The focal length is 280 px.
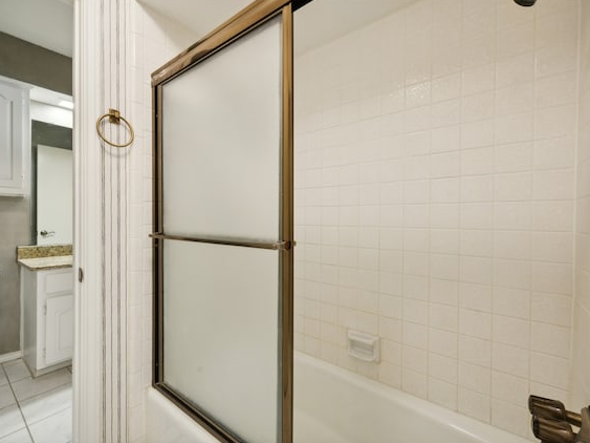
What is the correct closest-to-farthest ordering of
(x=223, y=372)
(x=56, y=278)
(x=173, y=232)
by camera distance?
(x=223, y=372) → (x=173, y=232) → (x=56, y=278)

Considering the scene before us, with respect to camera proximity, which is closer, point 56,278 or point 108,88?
point 108,88

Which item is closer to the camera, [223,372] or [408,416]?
[223,372]

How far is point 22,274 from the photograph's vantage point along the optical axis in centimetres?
225

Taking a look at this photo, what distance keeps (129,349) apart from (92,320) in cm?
22

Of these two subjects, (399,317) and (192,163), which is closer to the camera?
(192,163)

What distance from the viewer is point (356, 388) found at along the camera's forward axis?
152 centimetres

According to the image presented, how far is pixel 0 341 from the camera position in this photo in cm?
216

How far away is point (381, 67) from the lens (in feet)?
4.97

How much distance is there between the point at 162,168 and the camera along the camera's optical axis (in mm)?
1310

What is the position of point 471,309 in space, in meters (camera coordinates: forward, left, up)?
(1.27, -0.76, -0.38)

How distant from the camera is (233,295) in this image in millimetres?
1011

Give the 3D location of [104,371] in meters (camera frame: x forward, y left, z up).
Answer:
(1.19, 0.83, -0.65)

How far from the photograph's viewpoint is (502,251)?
1.20m

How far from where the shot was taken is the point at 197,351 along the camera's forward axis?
45.2 inches

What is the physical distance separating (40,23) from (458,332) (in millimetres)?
3152

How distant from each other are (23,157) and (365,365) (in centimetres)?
297

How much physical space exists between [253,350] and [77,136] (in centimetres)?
115

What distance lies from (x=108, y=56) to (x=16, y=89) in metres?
1.71

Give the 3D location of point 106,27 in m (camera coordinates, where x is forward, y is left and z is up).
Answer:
(1.17, 0.81, 0.83)

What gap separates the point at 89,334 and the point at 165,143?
891 millimetres

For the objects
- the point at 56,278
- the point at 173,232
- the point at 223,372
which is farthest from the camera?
the point at 56,278

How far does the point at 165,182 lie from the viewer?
130 centimetres
